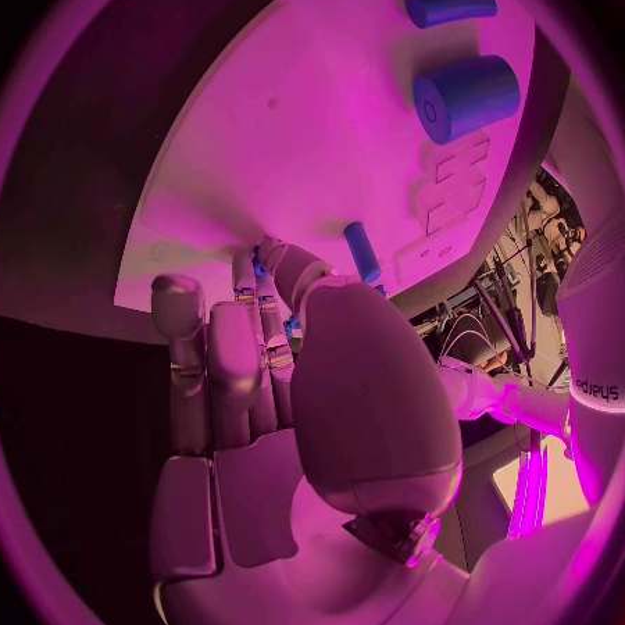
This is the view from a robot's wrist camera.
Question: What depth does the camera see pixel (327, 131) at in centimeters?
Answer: About 8.5 centimetres

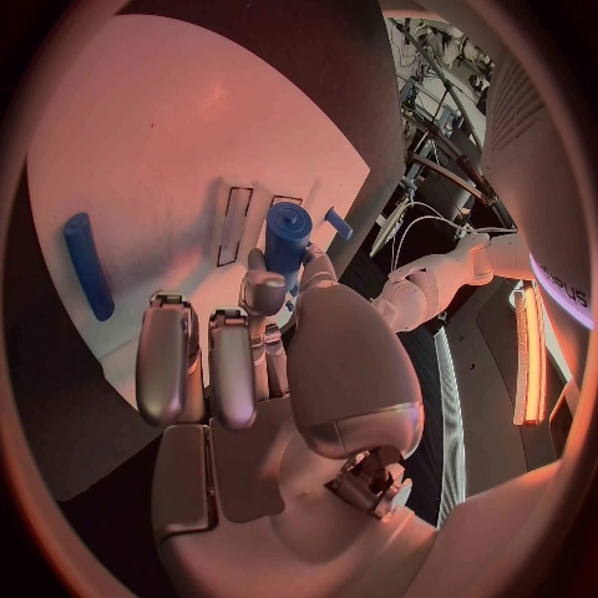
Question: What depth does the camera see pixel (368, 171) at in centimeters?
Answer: About 26.0 centimetres

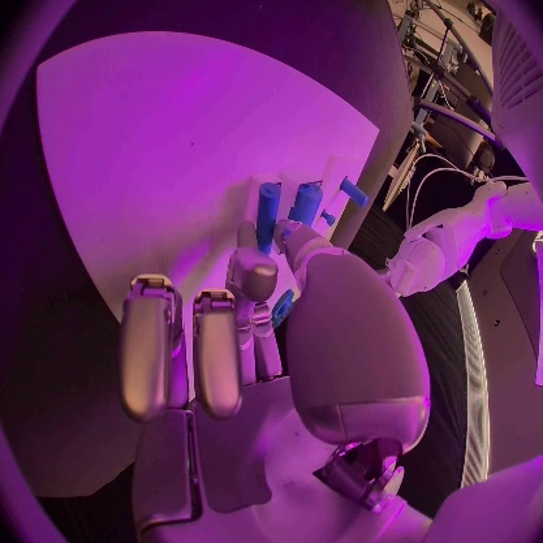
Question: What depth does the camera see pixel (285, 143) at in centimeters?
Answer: About 12.1 centimetres

